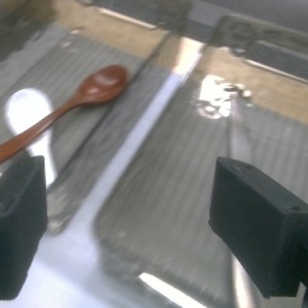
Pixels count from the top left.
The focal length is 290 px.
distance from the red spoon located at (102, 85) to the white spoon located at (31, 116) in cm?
8.0 cm
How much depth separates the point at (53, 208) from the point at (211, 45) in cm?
12.3 cm
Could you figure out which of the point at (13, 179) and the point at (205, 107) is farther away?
the point at (205, 107)
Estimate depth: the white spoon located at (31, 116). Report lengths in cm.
27.4 cm
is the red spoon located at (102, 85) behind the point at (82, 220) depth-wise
yes
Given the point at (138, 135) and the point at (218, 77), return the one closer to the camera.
the point at (138, 135)
